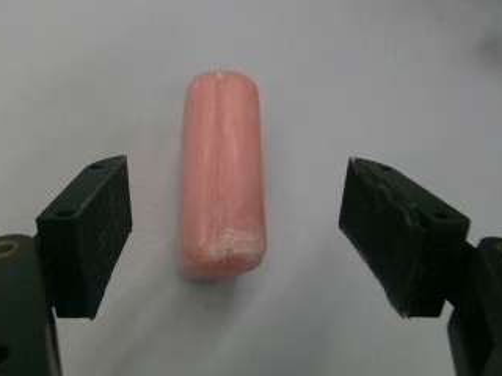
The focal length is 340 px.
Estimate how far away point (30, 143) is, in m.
0.17
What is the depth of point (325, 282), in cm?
16.4
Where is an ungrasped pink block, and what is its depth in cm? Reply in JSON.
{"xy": [220, 171], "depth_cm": 11.9}
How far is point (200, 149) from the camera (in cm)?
12.4
